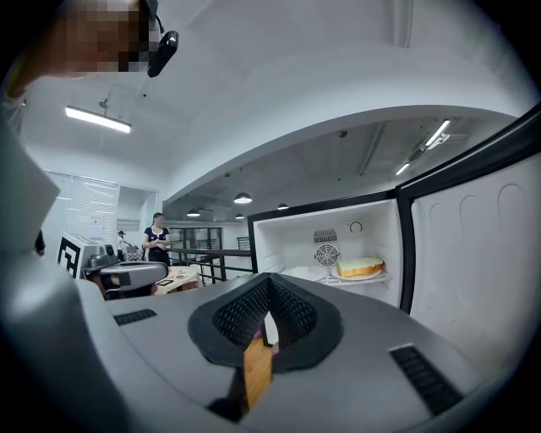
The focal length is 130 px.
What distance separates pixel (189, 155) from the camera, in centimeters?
221.9 centimeters
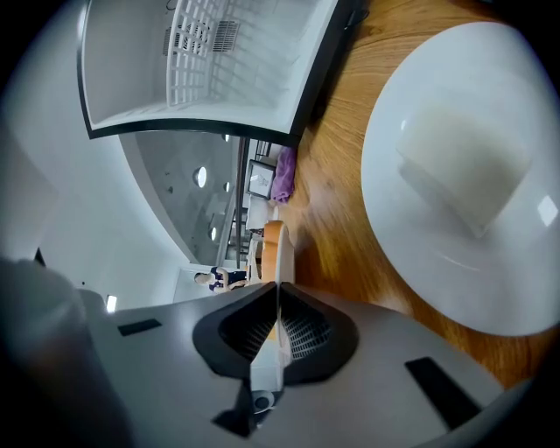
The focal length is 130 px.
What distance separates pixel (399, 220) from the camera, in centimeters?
6.3 centimeters
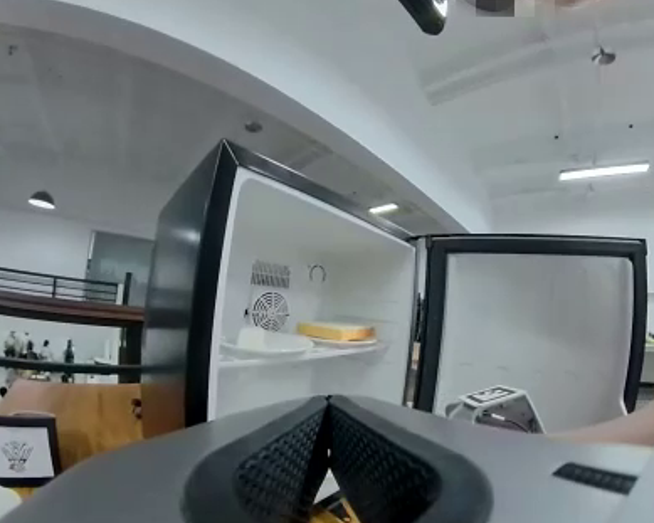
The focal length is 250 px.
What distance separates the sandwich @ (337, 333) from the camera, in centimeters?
40.6 centimeters
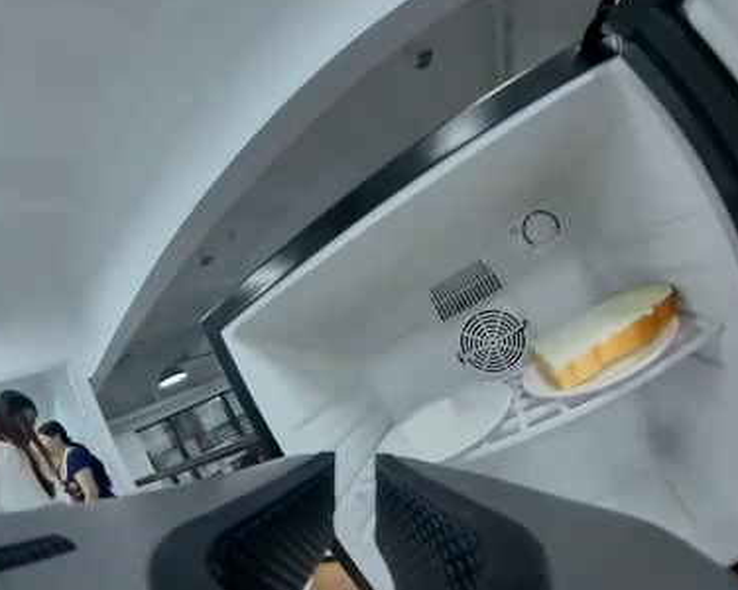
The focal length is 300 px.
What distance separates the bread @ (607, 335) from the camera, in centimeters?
20.0 centimeters
